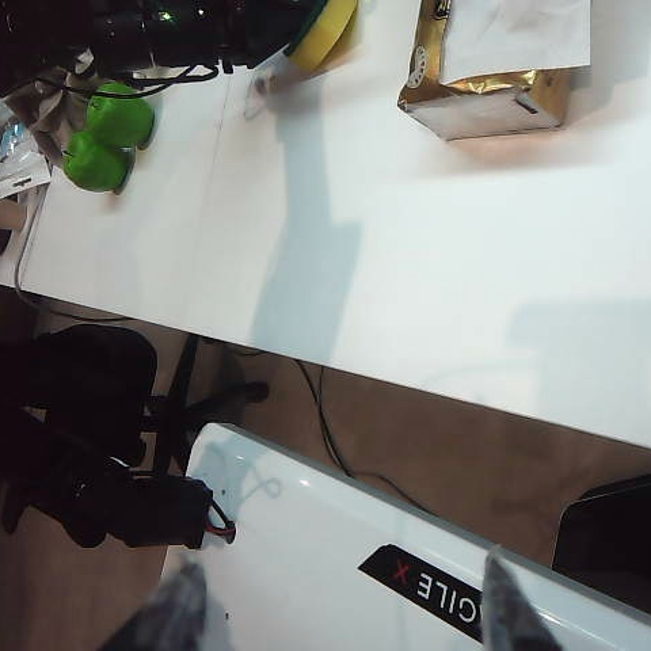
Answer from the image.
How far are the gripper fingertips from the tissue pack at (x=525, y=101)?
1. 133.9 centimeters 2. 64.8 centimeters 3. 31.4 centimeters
3.
